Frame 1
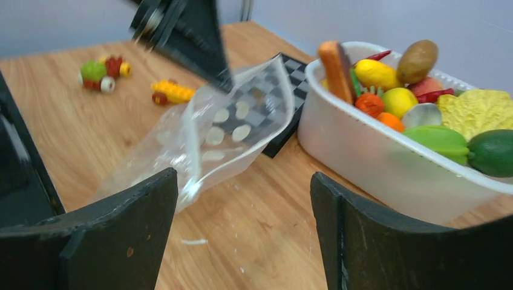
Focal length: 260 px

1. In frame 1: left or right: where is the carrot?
right
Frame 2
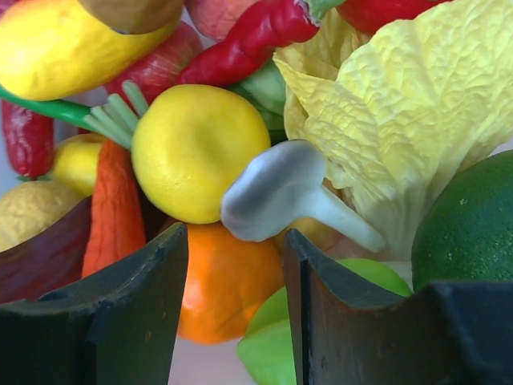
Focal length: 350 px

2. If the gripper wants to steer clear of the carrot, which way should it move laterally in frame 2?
right
